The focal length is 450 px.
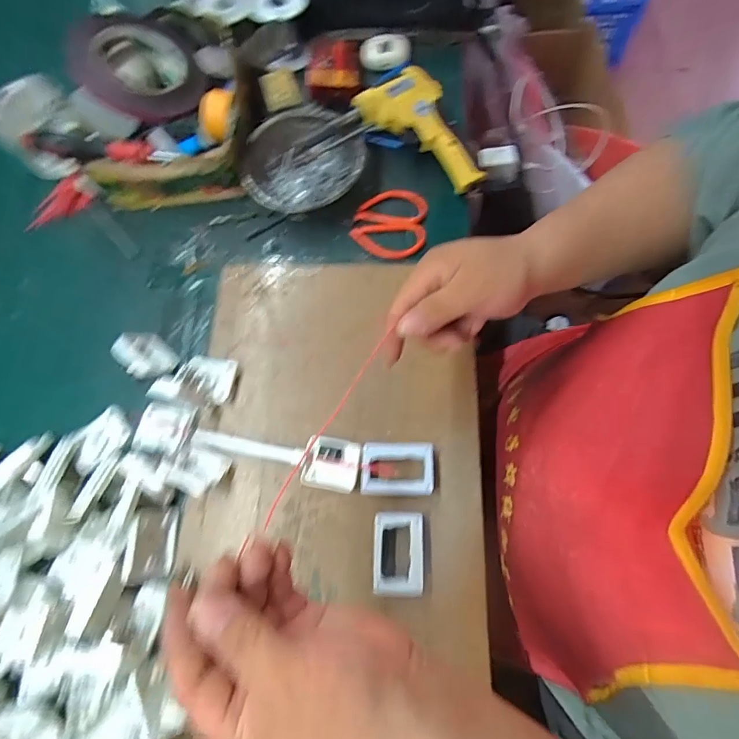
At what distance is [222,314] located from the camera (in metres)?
0.46

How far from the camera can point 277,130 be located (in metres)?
0.48

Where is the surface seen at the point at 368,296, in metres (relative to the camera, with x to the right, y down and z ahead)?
(0.000, -0.077, 0.453)

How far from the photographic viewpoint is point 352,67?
1.623ft

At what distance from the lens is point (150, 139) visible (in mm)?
457

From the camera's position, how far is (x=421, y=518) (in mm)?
384

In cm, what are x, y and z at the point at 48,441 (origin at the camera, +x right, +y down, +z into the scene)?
(-29.2, 6.2, 43.5)

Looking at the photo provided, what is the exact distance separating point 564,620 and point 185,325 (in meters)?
0.42

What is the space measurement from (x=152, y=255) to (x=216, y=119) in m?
0.16

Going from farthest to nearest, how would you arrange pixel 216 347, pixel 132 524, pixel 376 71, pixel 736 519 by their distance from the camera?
pixel 376 71, pixel 216 347, pixel 132 524, pixel 736 519

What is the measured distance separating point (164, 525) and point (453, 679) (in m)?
0.27

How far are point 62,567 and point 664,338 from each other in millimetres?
480

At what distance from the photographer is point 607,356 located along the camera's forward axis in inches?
12.49

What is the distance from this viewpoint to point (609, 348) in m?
0.32

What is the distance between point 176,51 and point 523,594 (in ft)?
2.10

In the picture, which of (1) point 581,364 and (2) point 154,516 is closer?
(1) point 581,364

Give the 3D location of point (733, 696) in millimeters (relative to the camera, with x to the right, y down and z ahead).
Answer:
(155, 137, 198)

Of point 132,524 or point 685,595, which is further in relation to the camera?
point 132,524

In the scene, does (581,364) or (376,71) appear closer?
(581,364)

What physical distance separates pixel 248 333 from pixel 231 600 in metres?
0.26

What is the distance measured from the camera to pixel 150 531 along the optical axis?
0.40m

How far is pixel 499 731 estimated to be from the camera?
0.26m

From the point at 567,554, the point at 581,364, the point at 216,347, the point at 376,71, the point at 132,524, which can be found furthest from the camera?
the point at 376,71
